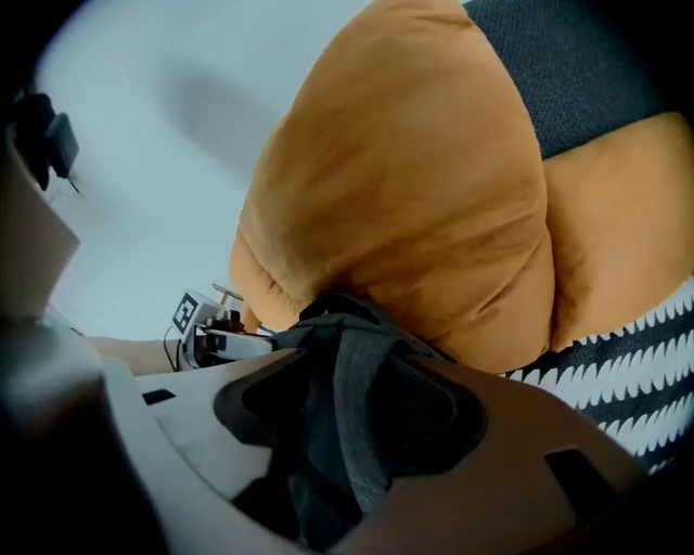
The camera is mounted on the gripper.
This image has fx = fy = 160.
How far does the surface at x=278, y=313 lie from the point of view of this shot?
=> 21.4 inches
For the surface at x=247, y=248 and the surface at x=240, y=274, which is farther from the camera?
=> the surface at x=240, y=274
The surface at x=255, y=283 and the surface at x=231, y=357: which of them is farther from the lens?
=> the surface at x=255, y=283
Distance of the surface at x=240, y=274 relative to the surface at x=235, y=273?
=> 2.4 inches
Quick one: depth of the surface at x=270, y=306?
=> 21.2 inches
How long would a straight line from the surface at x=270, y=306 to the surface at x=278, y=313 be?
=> 1.5 inches
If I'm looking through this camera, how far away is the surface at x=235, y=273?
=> 23.4 inches
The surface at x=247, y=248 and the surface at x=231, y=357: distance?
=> 14.2 inches
